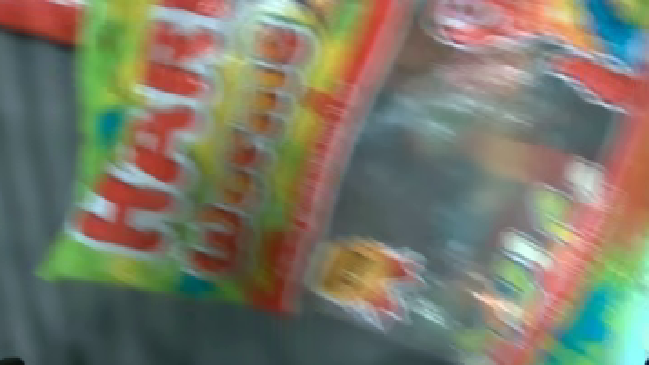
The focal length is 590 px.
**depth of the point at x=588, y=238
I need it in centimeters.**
16.5 cm

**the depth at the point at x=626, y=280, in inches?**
6.6 in

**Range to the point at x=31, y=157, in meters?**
0.181 m

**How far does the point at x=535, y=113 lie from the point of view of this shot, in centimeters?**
15.7 cm

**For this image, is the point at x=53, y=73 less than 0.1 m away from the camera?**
no

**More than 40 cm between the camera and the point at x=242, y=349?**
no

